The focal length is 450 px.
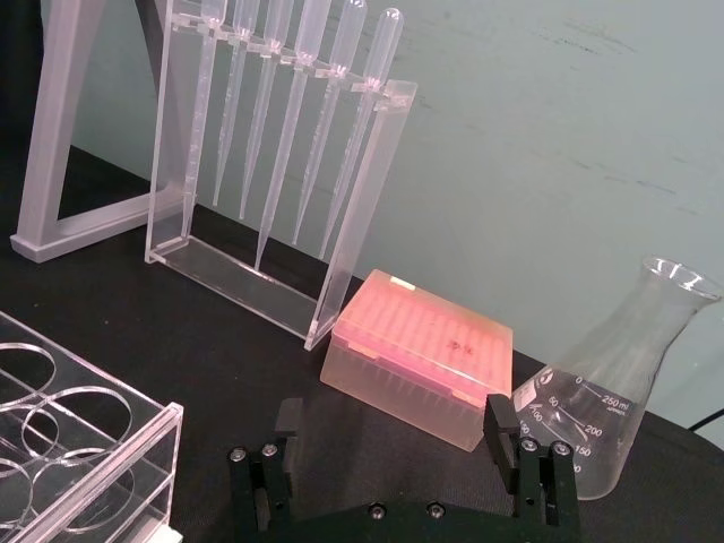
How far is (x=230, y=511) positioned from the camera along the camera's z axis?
0.707 ft

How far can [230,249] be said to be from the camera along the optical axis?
0.409 meters

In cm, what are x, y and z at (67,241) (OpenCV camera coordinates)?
(-21.8, -2.3, 32.8)

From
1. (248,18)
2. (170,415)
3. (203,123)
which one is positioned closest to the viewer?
(170,415)

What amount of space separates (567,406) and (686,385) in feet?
1.898

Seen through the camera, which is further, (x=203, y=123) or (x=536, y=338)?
(x=536, y=338)

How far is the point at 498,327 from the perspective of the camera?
1.082 feet

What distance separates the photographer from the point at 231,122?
30.3 centimetres

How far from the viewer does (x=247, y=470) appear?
133mm

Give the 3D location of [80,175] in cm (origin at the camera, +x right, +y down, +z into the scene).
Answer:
(-27.6, -9.5, 43.5)

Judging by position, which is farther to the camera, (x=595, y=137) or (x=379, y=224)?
(x=379, y=224)

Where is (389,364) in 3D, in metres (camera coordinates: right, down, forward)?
(0.018, 0.058, 0.280)

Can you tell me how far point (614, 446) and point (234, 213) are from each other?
681mm

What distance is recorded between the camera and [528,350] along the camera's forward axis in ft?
2.455

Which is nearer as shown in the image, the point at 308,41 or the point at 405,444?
the point at 308,41

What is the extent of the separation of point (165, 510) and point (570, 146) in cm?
61.6

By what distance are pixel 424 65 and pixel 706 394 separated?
66.1 centimetres

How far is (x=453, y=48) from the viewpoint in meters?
0.594

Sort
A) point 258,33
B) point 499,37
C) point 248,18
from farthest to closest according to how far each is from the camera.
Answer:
point 258,33
point 499,37
point 248,18

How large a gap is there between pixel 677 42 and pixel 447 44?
0.269m

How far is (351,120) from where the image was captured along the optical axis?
0.671 m

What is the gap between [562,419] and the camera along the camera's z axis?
27.0 cm

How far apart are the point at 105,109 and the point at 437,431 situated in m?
0.834
